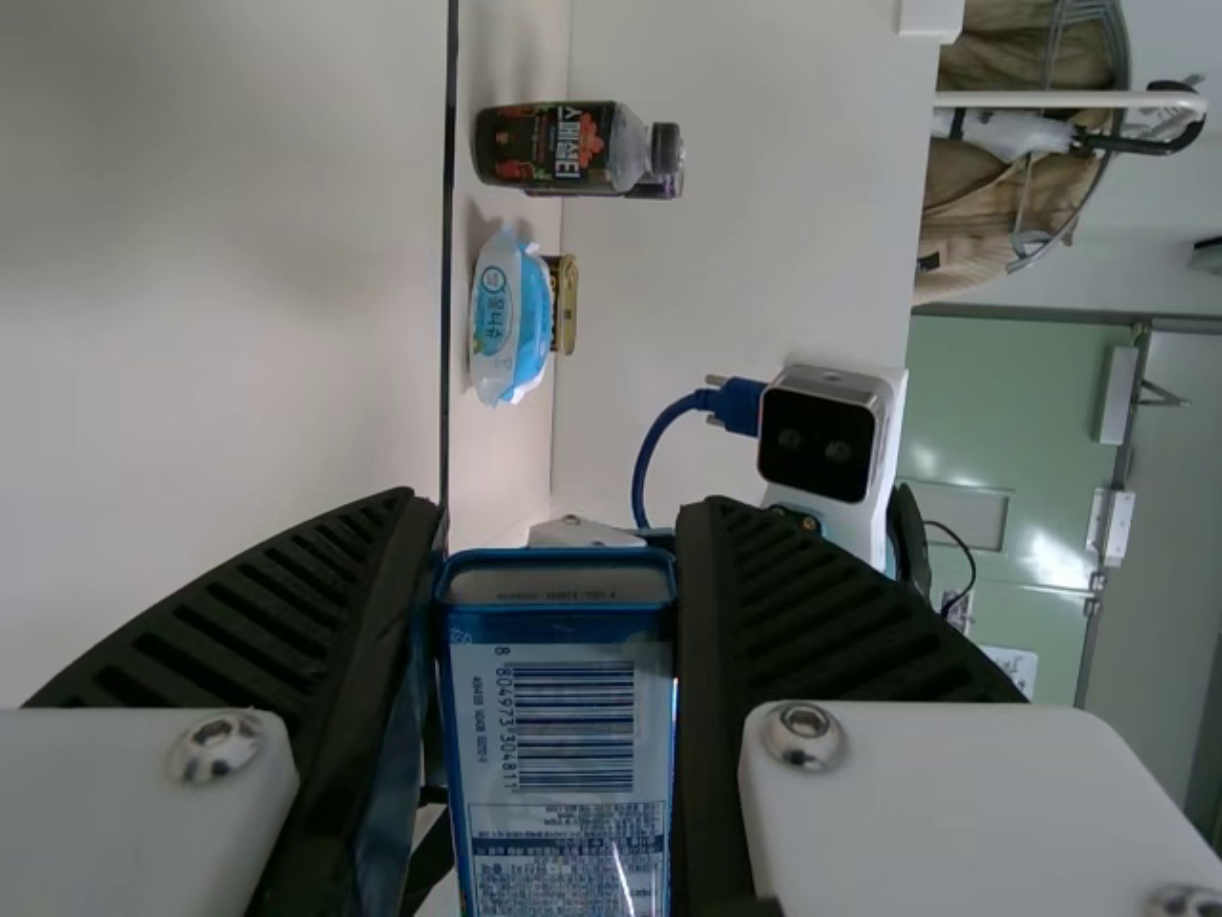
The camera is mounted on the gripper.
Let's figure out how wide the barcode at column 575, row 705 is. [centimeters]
1.7 cm

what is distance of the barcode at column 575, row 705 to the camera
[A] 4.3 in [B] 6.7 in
[A] 4.3 in

